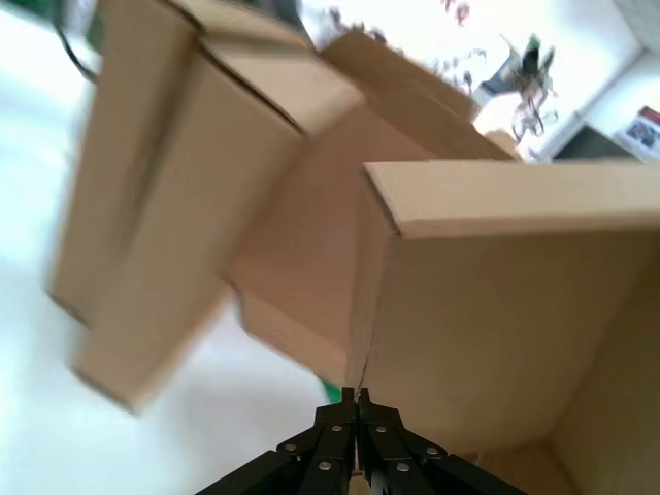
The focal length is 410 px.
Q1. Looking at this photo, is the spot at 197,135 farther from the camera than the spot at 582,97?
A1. no

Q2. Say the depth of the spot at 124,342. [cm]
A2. That's 25.5 cm.

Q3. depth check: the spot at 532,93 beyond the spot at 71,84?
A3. yes

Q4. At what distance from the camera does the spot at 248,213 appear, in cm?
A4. 19.9 cm or so.

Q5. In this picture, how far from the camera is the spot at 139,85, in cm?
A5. 21.7 cm.

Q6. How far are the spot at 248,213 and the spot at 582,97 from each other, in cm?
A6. My estimate is 797.4 cm.

